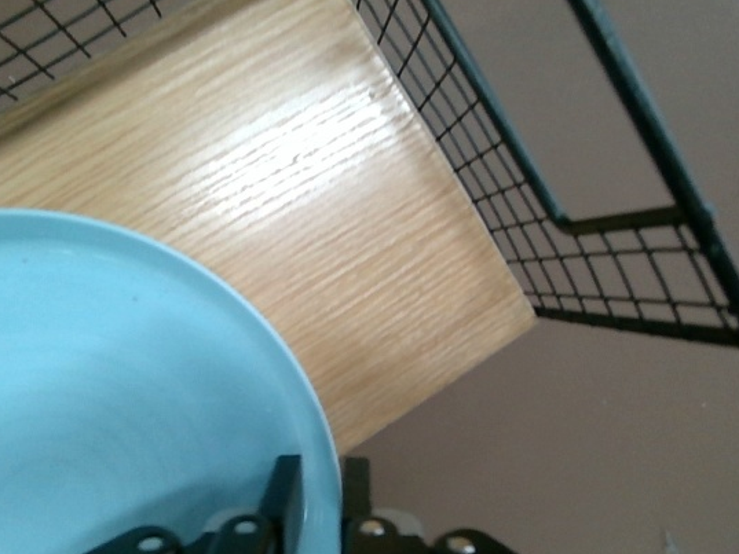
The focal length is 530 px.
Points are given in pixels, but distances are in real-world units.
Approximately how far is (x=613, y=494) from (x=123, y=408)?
344mm

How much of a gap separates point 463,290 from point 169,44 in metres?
0.126

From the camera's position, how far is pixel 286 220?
178 mm

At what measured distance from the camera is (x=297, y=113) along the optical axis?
178mm

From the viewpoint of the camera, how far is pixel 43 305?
15.6cm

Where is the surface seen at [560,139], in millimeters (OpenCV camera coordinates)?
(129, -92, 363)

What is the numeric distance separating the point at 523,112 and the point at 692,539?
33.0 centimetres

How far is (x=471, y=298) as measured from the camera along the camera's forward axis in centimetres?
18.7

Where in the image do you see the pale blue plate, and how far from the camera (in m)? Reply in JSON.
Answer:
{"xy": [84, 421], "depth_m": 0.160}

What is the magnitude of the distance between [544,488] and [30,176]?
350mm

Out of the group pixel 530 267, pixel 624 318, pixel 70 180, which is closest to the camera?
pixel 624 318

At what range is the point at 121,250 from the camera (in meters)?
0.156

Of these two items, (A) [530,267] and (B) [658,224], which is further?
(A) [530,267]

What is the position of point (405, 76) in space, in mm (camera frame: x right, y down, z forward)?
(23, -129, 346)

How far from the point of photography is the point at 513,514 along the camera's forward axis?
36.0 centimetres

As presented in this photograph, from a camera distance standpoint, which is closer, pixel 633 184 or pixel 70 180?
pixel 70 180

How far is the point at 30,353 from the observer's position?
0.513ft

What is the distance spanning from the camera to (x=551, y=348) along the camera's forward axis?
36.3 cm
